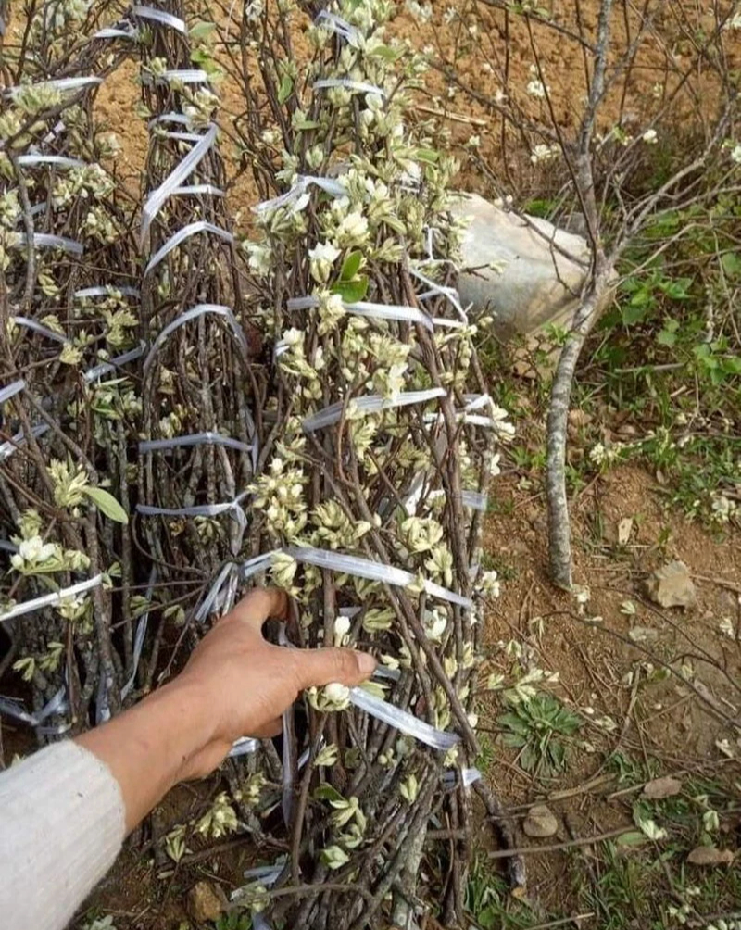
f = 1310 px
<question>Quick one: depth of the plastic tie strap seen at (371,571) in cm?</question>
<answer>The camera is 114 centimeters from the plastic tie strap seen at (371,571).</answer>
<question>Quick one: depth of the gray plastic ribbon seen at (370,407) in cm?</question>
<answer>The camera is 115 centimeters from the gray plastic ribbon seen at (370,407).</answer>
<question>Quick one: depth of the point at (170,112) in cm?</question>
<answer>The camera is 142 centimeters from the point at (170,112).</answer>
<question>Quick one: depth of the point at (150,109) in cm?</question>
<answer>The camera is 143 centimeters from the point at (150,109).</answer>
